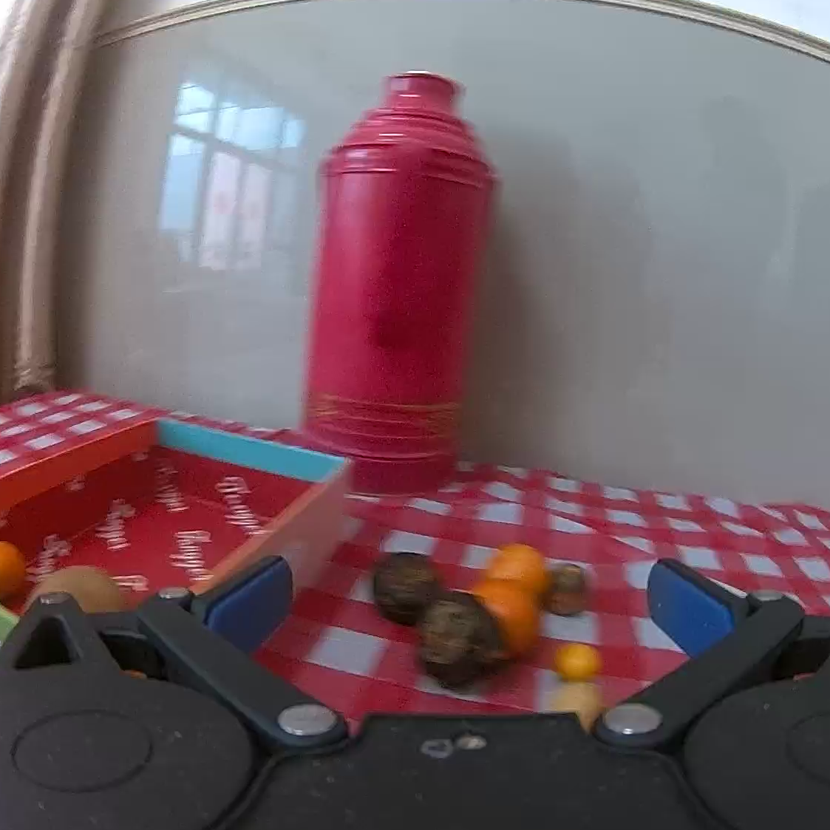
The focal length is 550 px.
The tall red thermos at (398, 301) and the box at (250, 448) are 14.8cm apart.
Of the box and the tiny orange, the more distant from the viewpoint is the box.
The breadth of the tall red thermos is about 13.3cm.
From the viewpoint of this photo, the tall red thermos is 38.8cm away.
